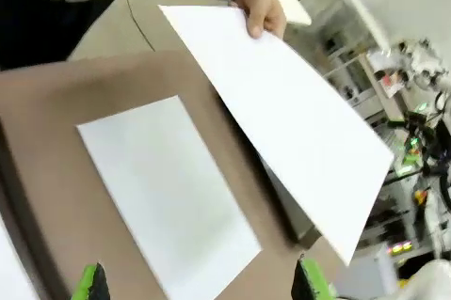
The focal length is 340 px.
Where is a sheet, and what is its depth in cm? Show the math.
Pixel: (194, 236)
Opposite edges: (125, 112), (223, 289)
Size in the image = sqrt((223 - 125)^2 + (289 - 112)^2) = 202 px
True size: about 31.3 cm
Depth = focal length * true size / size in the image = 340 * 31.3 / 202 = 52.7 cm
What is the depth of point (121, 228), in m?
0.434
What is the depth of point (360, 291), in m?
1.948
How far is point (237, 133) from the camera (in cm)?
66.5
